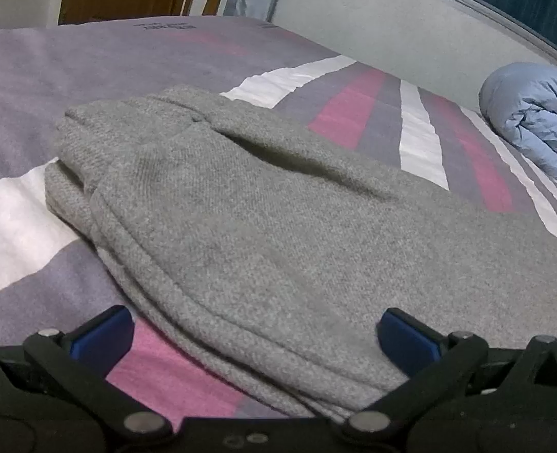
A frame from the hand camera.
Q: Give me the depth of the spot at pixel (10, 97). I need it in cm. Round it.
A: 23 cm.
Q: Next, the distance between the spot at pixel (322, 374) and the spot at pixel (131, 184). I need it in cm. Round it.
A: 10 cm.
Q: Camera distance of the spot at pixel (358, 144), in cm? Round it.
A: 37 cm.
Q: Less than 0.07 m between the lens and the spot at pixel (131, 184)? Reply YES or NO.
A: NO.
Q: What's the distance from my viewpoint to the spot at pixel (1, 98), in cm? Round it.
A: 23 cm.
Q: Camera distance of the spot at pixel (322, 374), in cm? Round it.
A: 12 cm.
